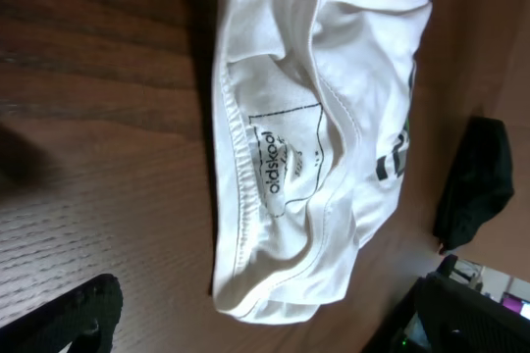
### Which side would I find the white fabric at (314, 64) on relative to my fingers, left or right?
right

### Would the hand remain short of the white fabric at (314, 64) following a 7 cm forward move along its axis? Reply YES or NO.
YES.

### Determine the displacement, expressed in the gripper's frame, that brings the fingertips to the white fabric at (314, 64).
Right 2.1 cm, up 5.4 cm, forward 8.5 cm.

